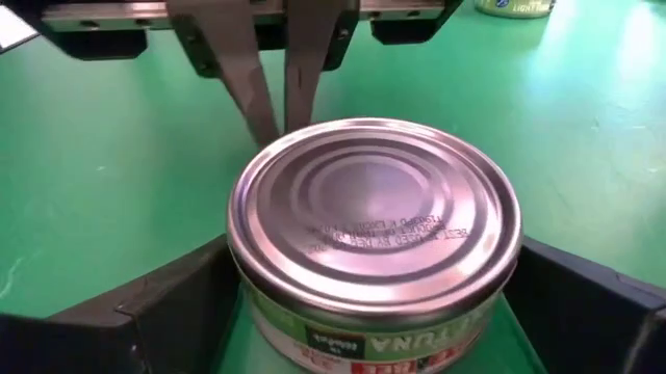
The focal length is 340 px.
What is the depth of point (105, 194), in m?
0.15
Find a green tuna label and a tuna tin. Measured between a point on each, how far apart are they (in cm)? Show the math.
Green tuna label: at (348, 344), depth ~ 7.2 cm
Tuna tin: at (376, 233), depth ~ 8.0 cm
Offset in the image plane ~ 2.4 cm
Depth offset = 8.0 - 7.2 = 0.8 cm
Straight-line distance = sqrt(offset in the image plane**2 + depth offset**2) = sqrt(2.4**2 + 0.8**2) = 2.5 cm
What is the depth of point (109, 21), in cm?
12.6
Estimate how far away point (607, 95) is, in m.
0.21
